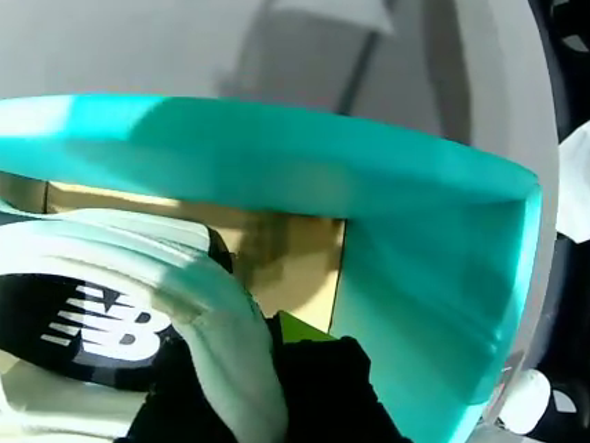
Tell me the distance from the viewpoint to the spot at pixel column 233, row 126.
1.7 inches
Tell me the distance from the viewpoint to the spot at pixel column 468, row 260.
2.9 inches
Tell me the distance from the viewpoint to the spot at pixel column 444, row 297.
3.3 inches
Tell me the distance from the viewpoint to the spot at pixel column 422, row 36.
7.7 inches
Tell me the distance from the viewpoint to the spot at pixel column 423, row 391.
3.2 inches
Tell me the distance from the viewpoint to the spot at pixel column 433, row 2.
7.7 inches
